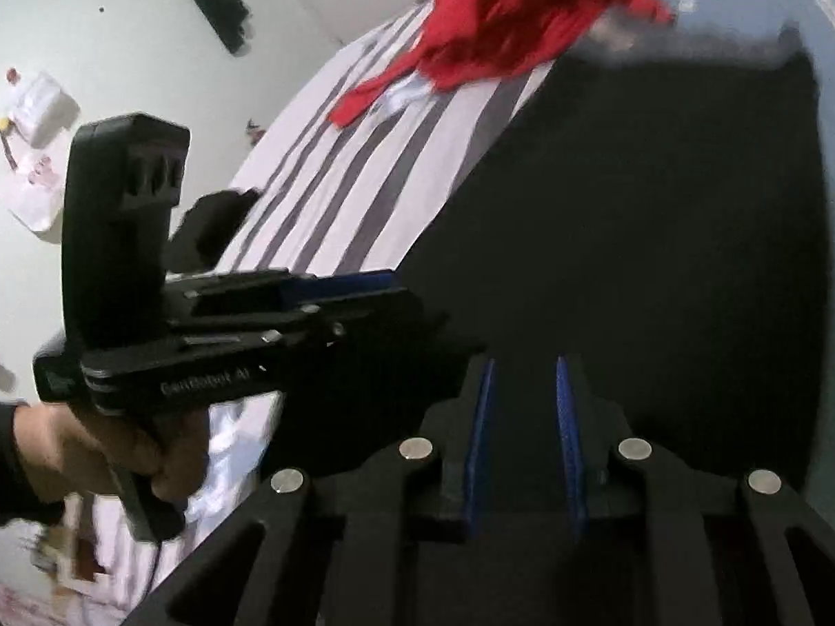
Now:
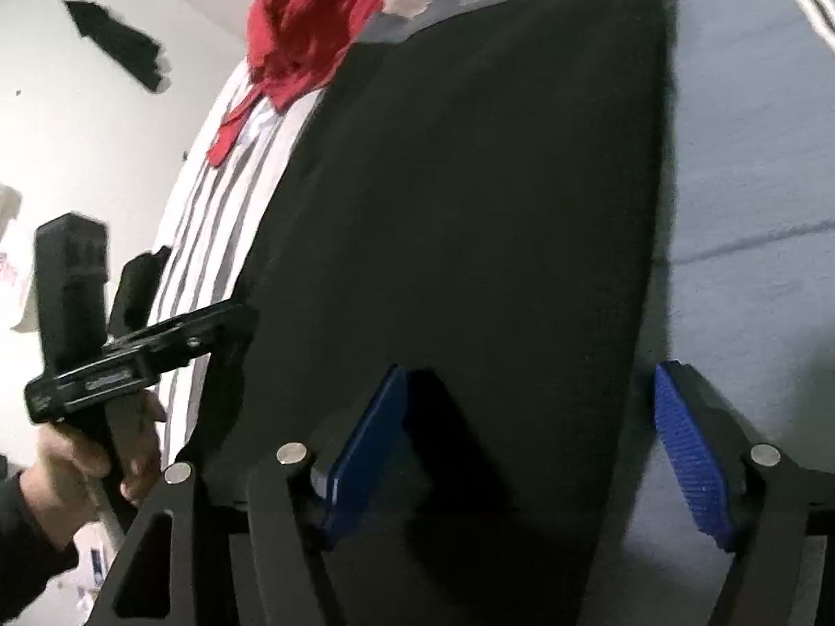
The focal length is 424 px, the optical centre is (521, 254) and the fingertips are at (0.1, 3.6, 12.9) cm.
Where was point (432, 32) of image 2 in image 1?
[642, 69]
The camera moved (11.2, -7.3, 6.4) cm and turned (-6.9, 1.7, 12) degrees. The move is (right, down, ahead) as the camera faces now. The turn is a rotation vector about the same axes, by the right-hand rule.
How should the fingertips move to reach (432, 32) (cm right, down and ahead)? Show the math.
Same point in image 1: (642, 69)
Lens distortion: too large to triangulate
Estimated depth: about 23.1 cm
Right of the camera: about -5.5 cm
Down from the camera: about -13.7 cm
Offset = (right, down, depth) - fingertips = (-5.5, -13.7, 23.1) - (0.1, 3.6, 12.9) = (-5.6, -17.3, 10.2) cm
Between the fingers? no
